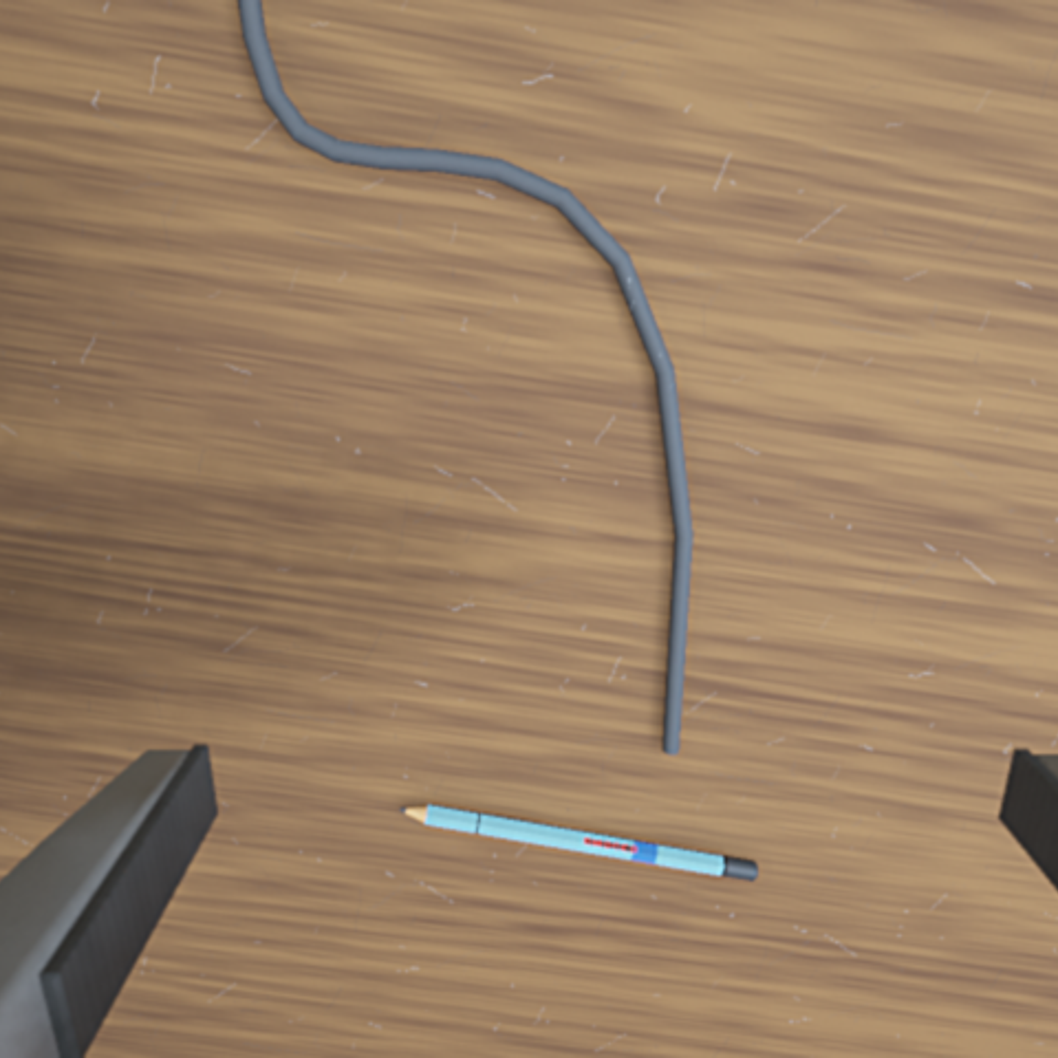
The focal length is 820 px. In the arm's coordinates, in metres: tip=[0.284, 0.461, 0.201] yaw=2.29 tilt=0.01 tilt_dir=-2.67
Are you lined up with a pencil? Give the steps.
Pencil: at (585, 840)
Spot straight below the gripper: (561, 477)
Error right in the picture ~ 0.010 m
Error up in the picture ~ -0.133 m
Picture right, in the arm's axes = (cos(yaw), sin(yaw)) = (cos(2.29), sin(2.29)) = (-0.659, 0.752)
Picture up, in the arm's axes = (-sin(yaw), cos(yaw)) = (-0.752, -0.659)
Move = error right * picture right + error up * picture up = 0.010 * (-0.659, 0.752) + (-0.133) * (-0.752, -0.659) = (0.093, 0.095) m
Goal = tip + move = (0.284, 0.461) + (0.093, 0.095) = (0.377, 0.556) m
Length of the move = sqrt(0.093**2 + 0.095**2) = 0.133 m
Lined up (within 0.02 m)? 0.133 >= 0.02, so no
